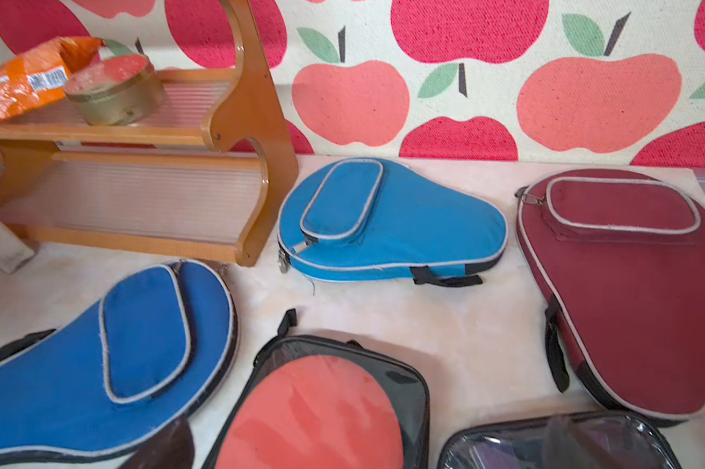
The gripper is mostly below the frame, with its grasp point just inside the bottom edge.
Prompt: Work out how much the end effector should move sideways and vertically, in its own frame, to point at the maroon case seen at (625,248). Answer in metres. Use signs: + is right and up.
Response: (0.263, -0.088)

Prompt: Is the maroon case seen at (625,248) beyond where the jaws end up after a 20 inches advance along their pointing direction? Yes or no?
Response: no

